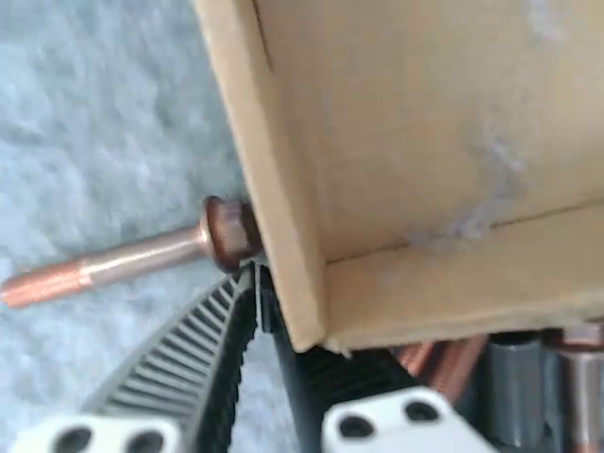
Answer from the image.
Query: How much distance lies between point <253, 413> and the copper bolt at <142, 260>, point to point? Answer in inches.
Result: roughly 2.4 in
Query: Tell me how far into the scene the copper bolt at <142, 260> sits, measured from the camera. Answer in inches.
Result: roughly 4.8 in
Query: Is point <67, 423> nearer the camera than point <253, 413>, or is it the reverse?
Result: point <67, 423>
Query: What depth does the camera see point <423, 200> at? Answer in inches.
Result: roughly 4.8 in
Query: camera to point <49, 122> distance pls
Answer in inches.
Result: roughly 4.8 in
Query: Distance of point <502, 346> from the lens? Answer in inches.
Result: roughly 4.7 in
